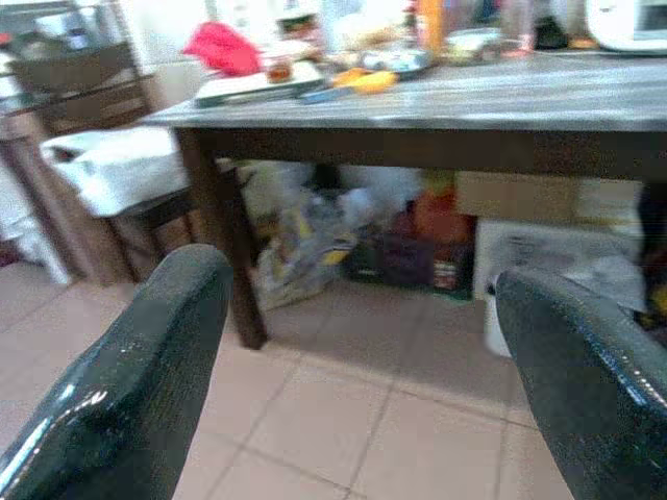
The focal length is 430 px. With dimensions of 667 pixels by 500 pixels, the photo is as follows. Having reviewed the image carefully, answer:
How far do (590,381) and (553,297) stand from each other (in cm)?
1.8

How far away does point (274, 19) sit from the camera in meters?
1.286

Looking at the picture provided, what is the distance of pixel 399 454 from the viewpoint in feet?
3.057

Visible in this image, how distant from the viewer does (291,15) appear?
117.6 cm

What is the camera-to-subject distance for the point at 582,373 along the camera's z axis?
0.227 feet

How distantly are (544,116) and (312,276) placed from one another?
0.903 metres

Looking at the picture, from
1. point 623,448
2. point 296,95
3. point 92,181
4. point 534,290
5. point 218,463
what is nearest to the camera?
point 623,448

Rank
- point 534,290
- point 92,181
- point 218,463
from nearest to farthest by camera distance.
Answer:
point 534,290
point 218,463
point 92,181

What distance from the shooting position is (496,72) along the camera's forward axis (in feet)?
2.763

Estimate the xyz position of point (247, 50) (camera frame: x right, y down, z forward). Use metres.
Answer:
(-0.222, -0.493, 1.060)

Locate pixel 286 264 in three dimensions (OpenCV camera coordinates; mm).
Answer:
(-157, 52, 1329)

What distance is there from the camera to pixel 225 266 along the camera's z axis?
0.322 feet

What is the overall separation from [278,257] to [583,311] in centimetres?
133.4

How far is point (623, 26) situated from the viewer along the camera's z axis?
0.803 meters

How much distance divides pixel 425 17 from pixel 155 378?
102.1cm

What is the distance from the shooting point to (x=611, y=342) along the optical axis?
6.6 cm

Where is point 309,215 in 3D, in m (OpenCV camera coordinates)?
(-0.084, -0.099, 1.308)

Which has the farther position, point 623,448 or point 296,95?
point 296,95

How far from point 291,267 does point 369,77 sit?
0.657 m

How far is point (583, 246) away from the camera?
40.18 inches

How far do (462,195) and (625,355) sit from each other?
1134mm

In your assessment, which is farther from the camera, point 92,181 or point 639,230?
point 92,181
